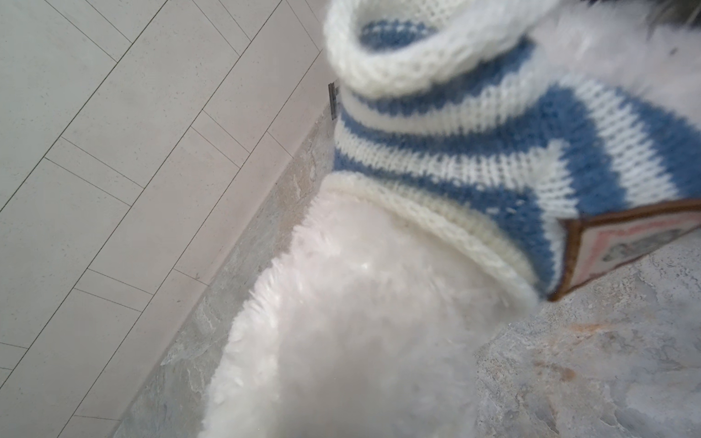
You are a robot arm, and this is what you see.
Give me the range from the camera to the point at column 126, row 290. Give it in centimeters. Close to 55.6cm.
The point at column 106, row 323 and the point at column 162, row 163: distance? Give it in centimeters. Around 29.8cm, point to point.
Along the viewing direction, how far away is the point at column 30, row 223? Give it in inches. Roughly 17.7in from the viewpoint.
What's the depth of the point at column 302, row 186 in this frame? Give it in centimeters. Depth: 62.1cm.
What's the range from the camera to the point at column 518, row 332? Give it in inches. Somewhere near 11.7in.
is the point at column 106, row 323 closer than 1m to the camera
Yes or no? Yes
